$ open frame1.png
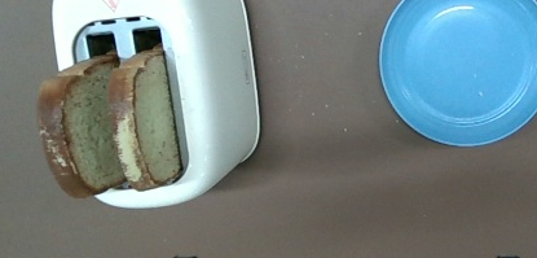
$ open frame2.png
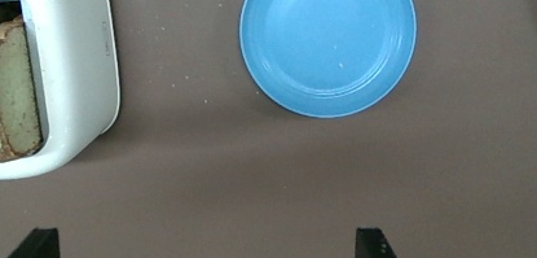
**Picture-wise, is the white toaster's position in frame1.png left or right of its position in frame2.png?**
Right.

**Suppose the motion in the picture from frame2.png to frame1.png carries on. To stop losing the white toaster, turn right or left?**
Right.

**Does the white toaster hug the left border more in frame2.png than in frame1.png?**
Yes.

